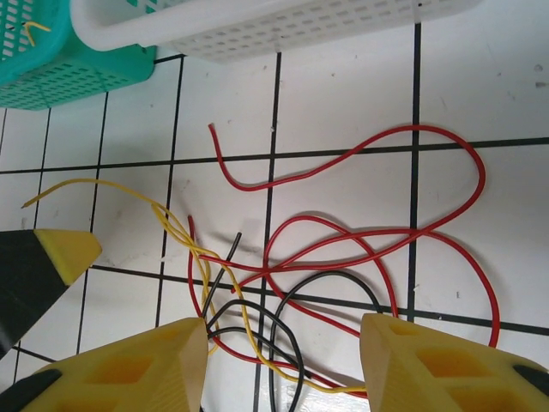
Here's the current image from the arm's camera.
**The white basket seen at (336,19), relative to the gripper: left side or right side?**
right

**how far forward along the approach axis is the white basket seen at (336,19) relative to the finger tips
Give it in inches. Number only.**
6.3

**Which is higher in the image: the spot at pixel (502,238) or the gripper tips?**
the spot at pixel (502,238)

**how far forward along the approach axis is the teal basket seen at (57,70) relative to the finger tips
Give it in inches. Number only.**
8.7

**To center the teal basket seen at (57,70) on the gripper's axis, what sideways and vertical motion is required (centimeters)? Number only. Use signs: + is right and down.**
[-17.6, -5.2]

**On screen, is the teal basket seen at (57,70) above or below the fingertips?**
above

